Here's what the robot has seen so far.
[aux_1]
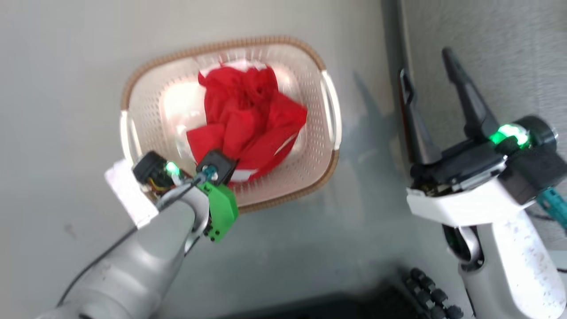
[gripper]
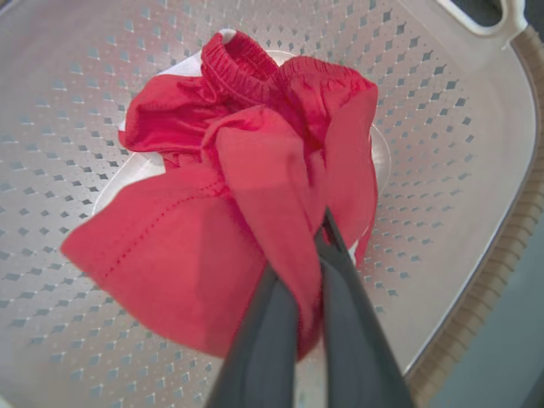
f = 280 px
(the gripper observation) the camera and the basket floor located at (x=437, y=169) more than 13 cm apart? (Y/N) Y
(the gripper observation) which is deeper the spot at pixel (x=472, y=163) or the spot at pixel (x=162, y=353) the spot at pixel (x=162, y=353)
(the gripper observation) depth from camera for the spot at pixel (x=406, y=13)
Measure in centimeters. about 16 cm
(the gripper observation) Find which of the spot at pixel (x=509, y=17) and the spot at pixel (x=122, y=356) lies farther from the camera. the spot at pixel (x=122, y=356)
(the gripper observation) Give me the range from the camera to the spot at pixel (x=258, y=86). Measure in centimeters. about 19 cm
